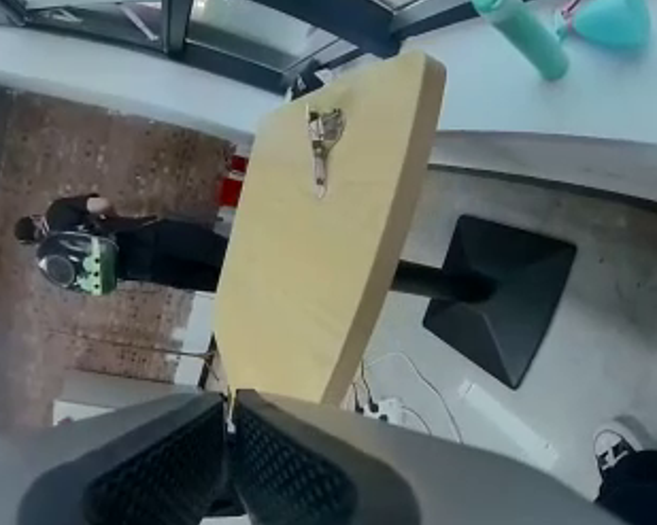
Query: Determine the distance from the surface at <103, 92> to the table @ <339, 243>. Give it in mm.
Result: About 1660 mm.
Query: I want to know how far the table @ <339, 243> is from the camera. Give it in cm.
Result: Depth: 40.1 cm.
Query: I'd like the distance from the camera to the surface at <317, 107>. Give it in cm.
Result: Around 51.3 cm.
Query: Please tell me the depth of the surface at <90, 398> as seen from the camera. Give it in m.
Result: 2.370 m.
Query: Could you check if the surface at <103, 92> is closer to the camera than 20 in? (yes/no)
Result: No
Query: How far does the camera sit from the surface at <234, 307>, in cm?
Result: It's roughly 72.4 cm from the lens.
